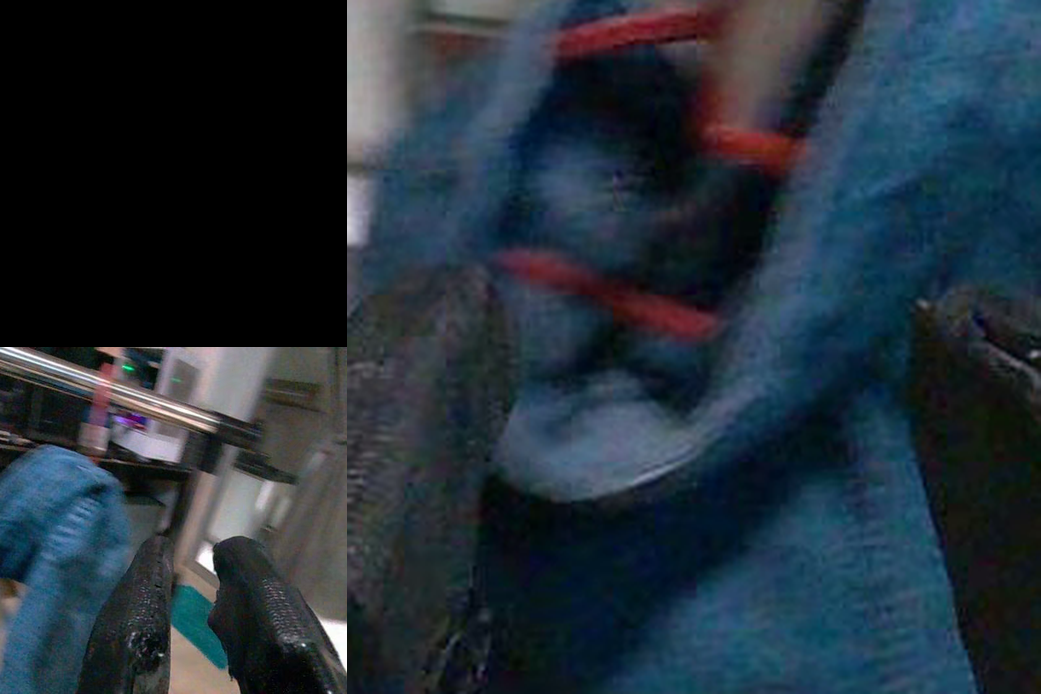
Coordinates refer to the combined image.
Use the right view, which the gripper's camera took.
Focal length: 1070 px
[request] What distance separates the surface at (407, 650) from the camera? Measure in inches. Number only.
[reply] 2.7
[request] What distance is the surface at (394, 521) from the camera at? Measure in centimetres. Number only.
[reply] 6.6
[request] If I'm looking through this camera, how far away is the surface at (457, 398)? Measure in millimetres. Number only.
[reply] 80
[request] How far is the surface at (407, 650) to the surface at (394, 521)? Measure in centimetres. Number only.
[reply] 0.9
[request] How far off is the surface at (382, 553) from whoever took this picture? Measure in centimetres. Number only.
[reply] 6.4
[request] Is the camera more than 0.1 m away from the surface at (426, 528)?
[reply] No.
